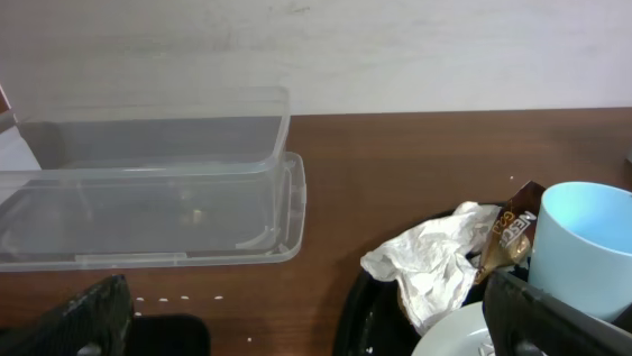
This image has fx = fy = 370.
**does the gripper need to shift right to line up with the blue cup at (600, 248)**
yes

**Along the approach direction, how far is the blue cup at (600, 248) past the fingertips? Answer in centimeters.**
roughly 10.0 cm

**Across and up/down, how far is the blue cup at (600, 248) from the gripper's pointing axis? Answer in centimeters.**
right 17.2 cm, down 6.7 cm

